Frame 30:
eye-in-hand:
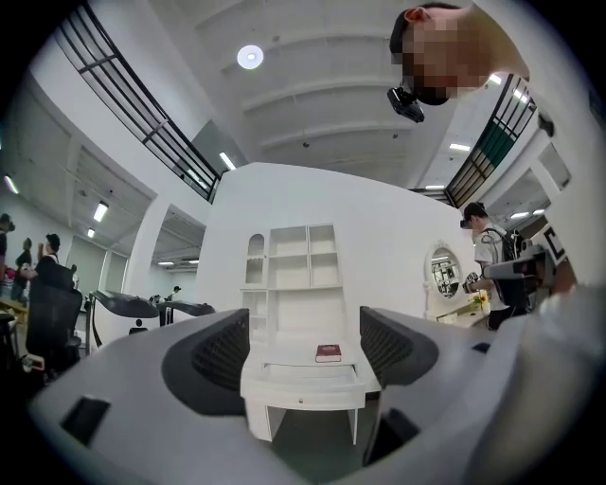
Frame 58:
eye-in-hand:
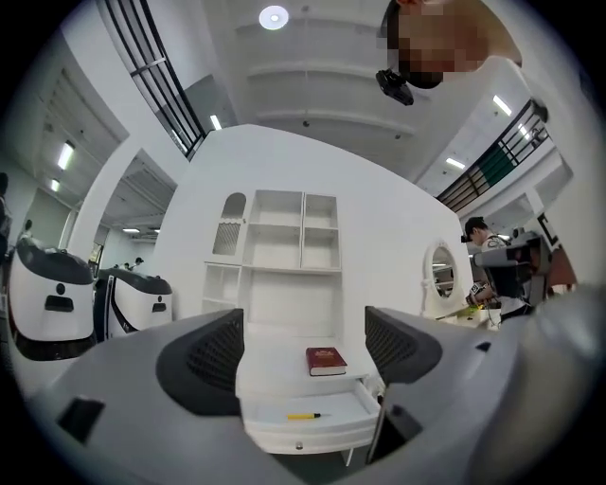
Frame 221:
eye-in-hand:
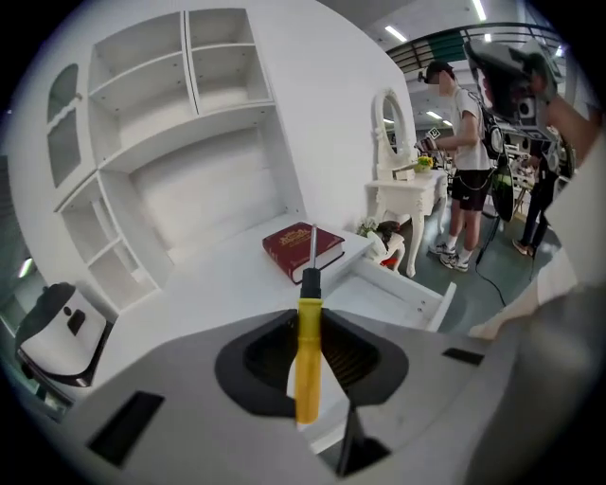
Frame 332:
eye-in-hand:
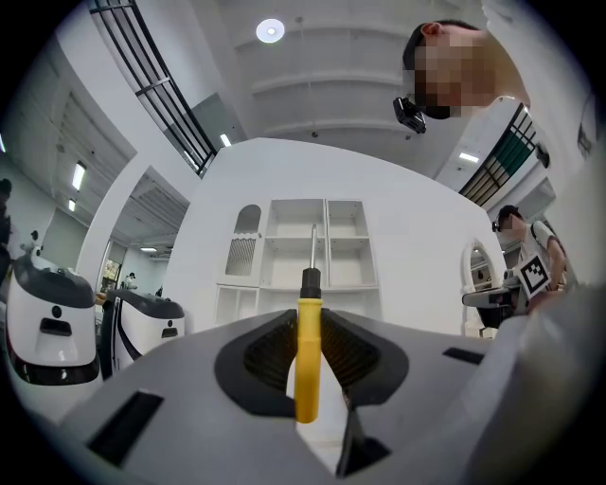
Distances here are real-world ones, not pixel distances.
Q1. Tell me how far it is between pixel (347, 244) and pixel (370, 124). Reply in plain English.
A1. In the real scene, pixel (347, 244) and pixel (370, 124) are separated by 4.68 m, point to point.

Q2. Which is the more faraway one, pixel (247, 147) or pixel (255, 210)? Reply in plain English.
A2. Of pixel (247, 147) and pixel (255, 210), the camera is farther from pixel (247, 147).

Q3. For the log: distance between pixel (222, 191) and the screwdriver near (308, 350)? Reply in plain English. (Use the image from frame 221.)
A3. Straight-line distance, pixel (222, 191) to the screwdriver near (308, 350): 0.79 m.

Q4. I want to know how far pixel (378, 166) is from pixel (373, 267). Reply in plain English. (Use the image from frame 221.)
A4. distance from pixel (378, 166) to pixel (373, 267) is roughly 1.05 m

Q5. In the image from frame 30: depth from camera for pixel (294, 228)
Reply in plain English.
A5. Pixel (294, 228) sits 1.51 m from the camera.

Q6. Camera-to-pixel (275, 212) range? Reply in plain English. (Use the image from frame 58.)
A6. Relative to the camera, pixel (275, 212) sits at a depth of 1.32 m.

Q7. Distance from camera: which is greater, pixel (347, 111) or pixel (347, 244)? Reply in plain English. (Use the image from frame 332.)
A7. Seen from the camera, of pixel (347, 111) and pixel (347, 244) the further one is pixel (347, 111).

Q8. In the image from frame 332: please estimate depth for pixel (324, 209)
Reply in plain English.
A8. Pixel (324, 209) is at a depth of 0.97 m.

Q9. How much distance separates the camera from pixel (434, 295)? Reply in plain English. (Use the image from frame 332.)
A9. The depth of pixel (434, 295) is 0.86 m.

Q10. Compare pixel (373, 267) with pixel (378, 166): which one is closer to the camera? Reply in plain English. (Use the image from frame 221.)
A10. Looking at pixel (373, 267) and pixel (378, 166), the camera sits closer to pixel (373, 267).

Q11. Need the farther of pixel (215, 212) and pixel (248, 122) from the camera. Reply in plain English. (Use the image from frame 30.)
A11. Given pixel (215, 212) and pixel (248, 122), the farther one from the lens is pixel (248, 122).

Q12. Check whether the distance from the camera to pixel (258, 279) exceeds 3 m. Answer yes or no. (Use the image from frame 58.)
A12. No.

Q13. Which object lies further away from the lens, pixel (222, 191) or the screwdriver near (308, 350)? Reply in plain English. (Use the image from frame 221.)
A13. In terms of distance to the camera, between pixel (222, 191) and the screwdriver near (308, 350) the larger belongs to pixel (222, 191).

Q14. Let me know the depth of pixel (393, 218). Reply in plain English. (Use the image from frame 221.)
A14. The image puts pixel (393, 218) at a depth of 1.11 m.

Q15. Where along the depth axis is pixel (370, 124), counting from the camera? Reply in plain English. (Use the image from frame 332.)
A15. The estimated depth of pixel (370, 124) from the camera is 3.42 m.

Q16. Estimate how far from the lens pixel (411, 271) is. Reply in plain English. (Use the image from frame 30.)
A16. Along the camera's viewing axis, pixel (411, 271) is 1.31 m out.

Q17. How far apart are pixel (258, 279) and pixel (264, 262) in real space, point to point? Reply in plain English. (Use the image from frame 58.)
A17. Between pixel (258, 279) and pixel (264, 262), the distance is 0.16 m.

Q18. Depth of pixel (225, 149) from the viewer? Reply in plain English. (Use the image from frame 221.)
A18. In camera coordinates, pixel (225, 149) has a depth of 0.60 m.

